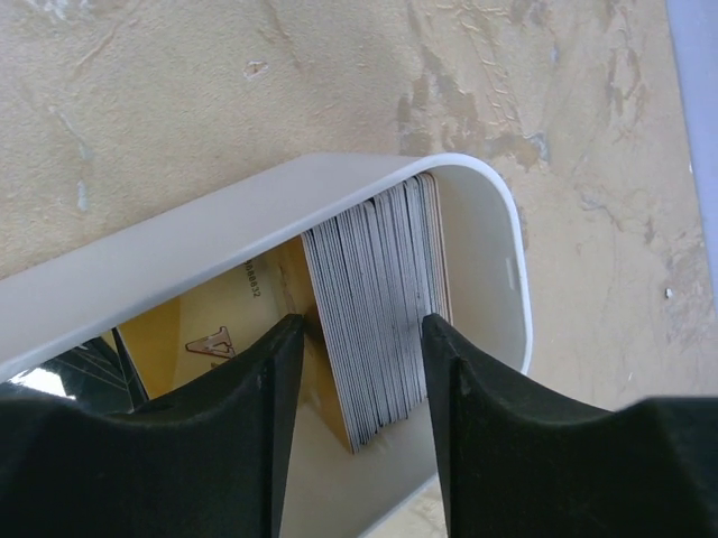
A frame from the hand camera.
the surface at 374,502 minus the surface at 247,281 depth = -2 cm.
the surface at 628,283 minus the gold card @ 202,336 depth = 19 cm.
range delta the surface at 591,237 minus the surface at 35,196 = 17 cm.
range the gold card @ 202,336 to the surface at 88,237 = 5 cm.
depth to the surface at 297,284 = 14 cm.
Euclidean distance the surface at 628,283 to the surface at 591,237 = 8 cm.
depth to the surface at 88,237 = 14 cm.
